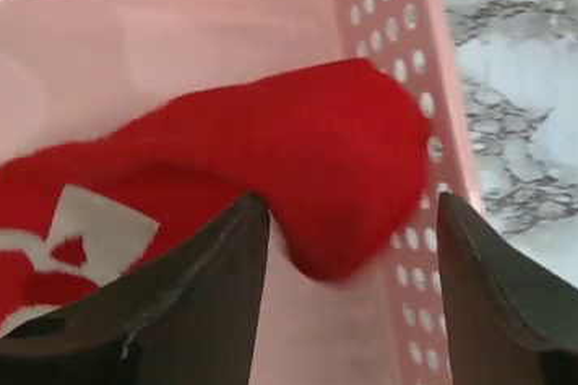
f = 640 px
[request] Horizontal direction for moving the red sock @ (x=133, y=200) to the pink basket @ (x=21, y=33)? (left/right)
[reply] Left
[request] which way does the pink basket @ (x=21, y=33) move in the image to get to the red sock @ (x=133, y=200), up or down?
[reply] Down
[request] If the gripper moves 3 inches straight forward, do its fingertips undershoot the position level with the pink basket @ (x=21, y=33)?
[reply] Yes
